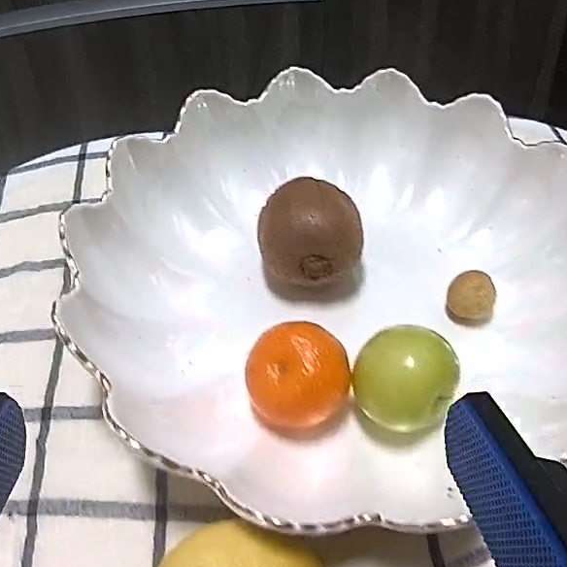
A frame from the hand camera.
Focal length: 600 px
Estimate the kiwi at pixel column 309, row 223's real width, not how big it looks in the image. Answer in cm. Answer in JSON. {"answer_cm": 5.4}
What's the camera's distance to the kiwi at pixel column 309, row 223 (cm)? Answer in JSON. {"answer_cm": 29.8}
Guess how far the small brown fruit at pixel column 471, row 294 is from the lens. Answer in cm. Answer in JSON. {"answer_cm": 29.1}
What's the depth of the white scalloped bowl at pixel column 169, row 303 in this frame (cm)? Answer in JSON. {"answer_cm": 32.0}
